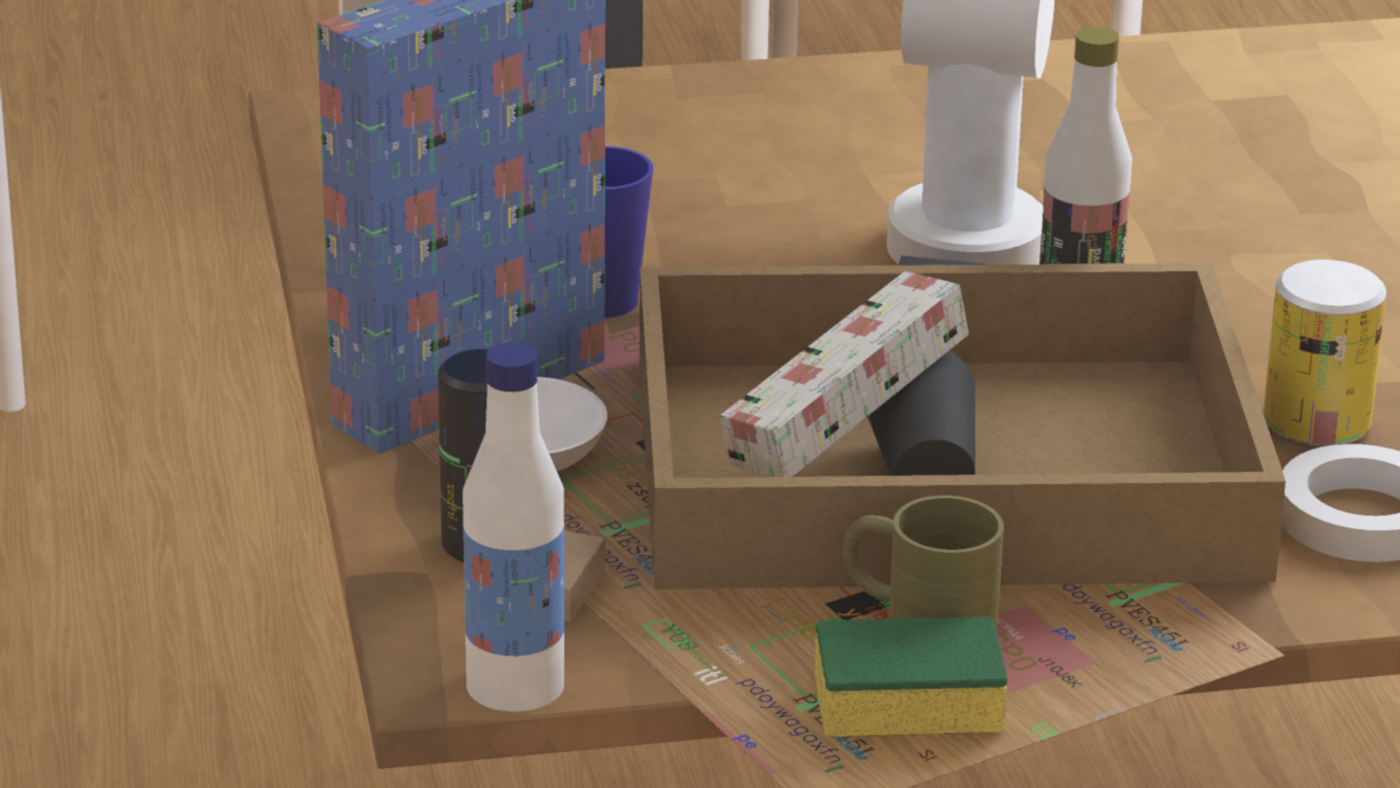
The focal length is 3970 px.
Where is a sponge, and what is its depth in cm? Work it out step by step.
Pixel: (910, 676)
Edge pixels: (815, 679), (1006, 674)
Apparent size = sqrt((1006 - 815)^2 + (679 - 674)^2) = 191 px
True size: about 11.5 cm
Depth = focal length * true size / apparent size = 3970 * 11.5 / 191 = 239.0 cm
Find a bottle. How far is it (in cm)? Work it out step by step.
Pixel: (513, 546)
Edge pixels: (463, 526), (563, 526)
Apparent size = 563 - 463 = 100 px
True size: about 5.9 cm
Depth = focal length * true size / apparent size = 3970 * 5.9 / 100 = 234.2 cm
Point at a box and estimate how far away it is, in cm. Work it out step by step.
Pixel: (844, 375)
Edge pixels: (817, 339), (872, 410)
Apparent size = sqrt((872 - 817)^2 + (410 - 339)^2) = 90 px
True size: about 6.0 cm
Depth = focal length * true size / apparent size = 3970 * 6.0 / 90 = 264.7 cm
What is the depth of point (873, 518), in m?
2.472
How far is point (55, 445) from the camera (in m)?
3.914
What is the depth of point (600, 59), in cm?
267.6
